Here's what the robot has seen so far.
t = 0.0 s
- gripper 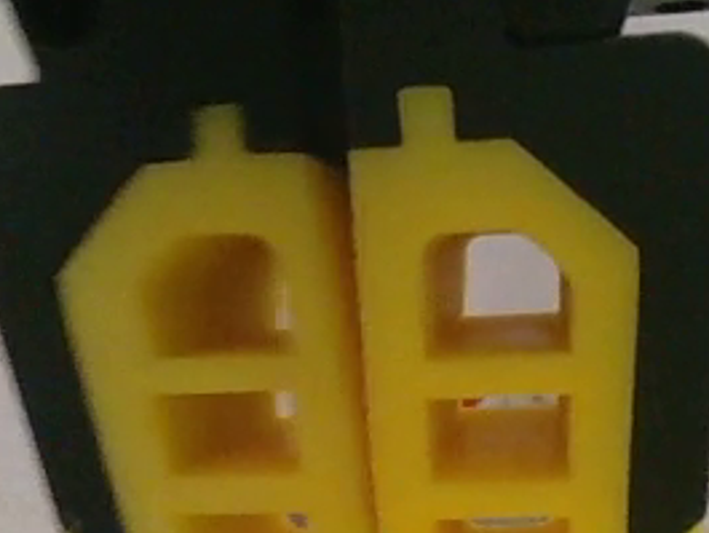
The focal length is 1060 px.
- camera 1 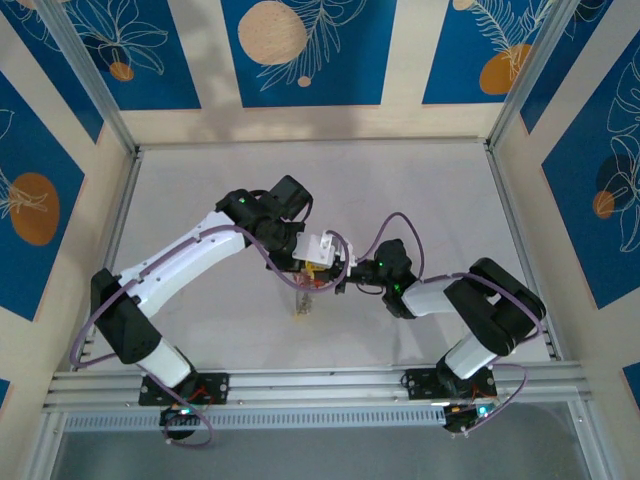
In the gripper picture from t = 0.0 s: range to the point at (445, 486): 8.0 cm
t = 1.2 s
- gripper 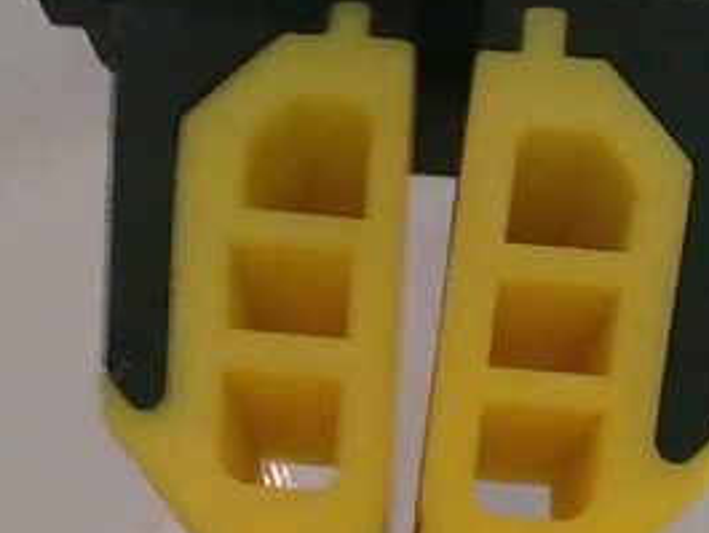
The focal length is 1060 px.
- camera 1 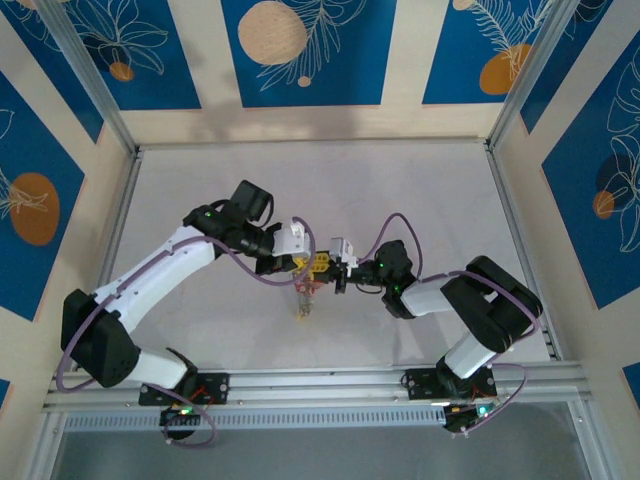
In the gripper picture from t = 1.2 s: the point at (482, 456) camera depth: 9.7 cm
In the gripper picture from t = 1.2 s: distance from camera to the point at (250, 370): 9.3 cm
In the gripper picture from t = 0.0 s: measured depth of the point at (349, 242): 7.8 cm
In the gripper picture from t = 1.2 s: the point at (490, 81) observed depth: 9.2 cm
